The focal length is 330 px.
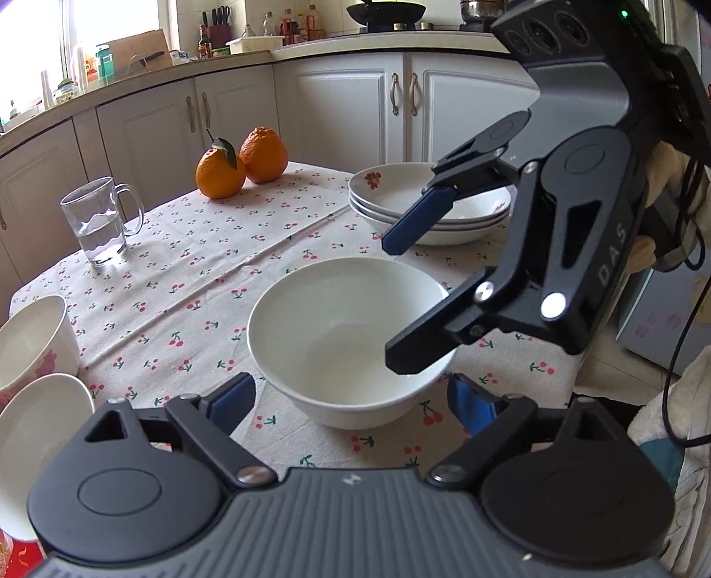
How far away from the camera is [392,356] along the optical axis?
131mm

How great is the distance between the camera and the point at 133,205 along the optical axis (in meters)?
0.95

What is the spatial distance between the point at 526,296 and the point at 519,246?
17 mm

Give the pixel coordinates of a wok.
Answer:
[385, 12]

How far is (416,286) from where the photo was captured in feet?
0.61

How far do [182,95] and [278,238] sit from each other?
998mm

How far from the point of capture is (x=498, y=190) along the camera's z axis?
1.130 ft

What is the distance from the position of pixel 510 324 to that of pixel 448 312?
0.03 m

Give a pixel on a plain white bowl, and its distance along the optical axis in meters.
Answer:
(350,342), 0.196 meters

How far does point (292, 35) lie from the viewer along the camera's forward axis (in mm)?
1222

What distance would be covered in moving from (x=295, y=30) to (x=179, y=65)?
745 mm

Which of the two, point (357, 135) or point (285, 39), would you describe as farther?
point (285, 39)

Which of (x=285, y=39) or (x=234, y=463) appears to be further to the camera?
(x=285, y=39)

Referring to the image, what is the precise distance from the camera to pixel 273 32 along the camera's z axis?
1177mm

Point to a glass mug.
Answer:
[102, 222]

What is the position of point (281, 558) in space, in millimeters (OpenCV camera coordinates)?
(-11, 38, 37)

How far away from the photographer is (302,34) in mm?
1268

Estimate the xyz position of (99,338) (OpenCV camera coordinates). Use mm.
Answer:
(-230, 35, 234)

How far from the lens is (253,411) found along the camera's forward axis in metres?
0.19

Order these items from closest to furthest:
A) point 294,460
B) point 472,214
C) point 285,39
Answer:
point 294,460 → point 472,214 → point 285,39
